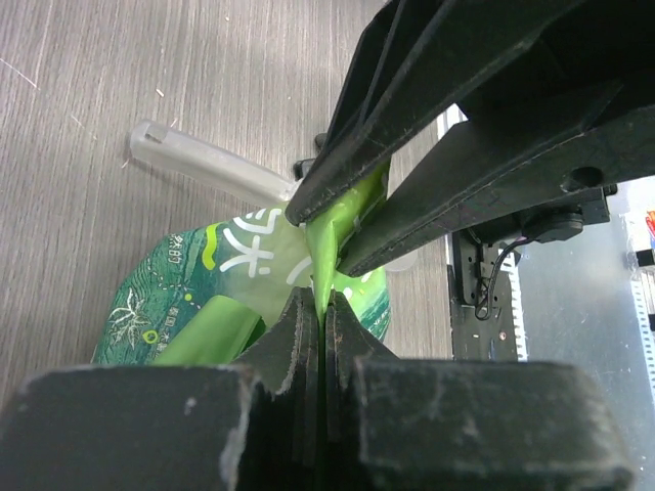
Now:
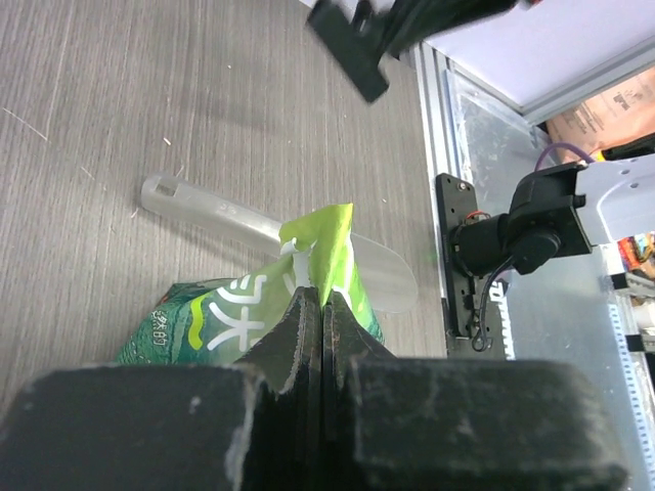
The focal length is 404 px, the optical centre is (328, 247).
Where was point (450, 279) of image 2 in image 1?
[457, 246]
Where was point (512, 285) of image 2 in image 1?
[525, 256]
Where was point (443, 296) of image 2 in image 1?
[449, 262]
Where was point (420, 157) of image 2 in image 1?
hidden
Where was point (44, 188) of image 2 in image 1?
[33, 135]
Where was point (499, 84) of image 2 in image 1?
hidden
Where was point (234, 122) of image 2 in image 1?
[231, 76]
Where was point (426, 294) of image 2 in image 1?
[430, 259]
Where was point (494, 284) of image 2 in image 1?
[507, 256]
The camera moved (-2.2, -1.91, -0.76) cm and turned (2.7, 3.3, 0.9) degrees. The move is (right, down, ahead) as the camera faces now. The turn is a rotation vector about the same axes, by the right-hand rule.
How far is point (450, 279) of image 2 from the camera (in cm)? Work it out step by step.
Same point in image 1: (457, 246)
Lens distortion: small
Without the rotation = (457, 246) rotated by (-2.7, -3.3, -0.9) degrees = (432, 263)
Parallax in x = 432 - 450 = -18 px
Pixels from centre = 432 - 328 = 104 px
Depth = (focal length * move right - pixels from centre * move ahead) / parallax = (404 * (-2.2) - 104 * (-0.76)) / (-18) = (-888.8 - (-79.04)) / (-18) = -809.76 / (-18) = 45.0 cm
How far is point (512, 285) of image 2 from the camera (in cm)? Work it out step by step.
Same point in image 1: (525, 256)
Lens distortion: small
Without the rotation = (525, 256) rotated by (-2.7, -3.3, -0.9) degrees = (498, 272)
Parallax in x = 498 - 512 = -14 px
Pixels from centre = 498 - 328 = 170 px
Depth = (focal length * move right - pixels from centre * move ahead) / parallax = (404 * (-2.2) - 170 * (-0.76)) / (-14) = (-888.8 - (-129.2)) / (-14) = -759.6 / (-14) = 54.3 cm
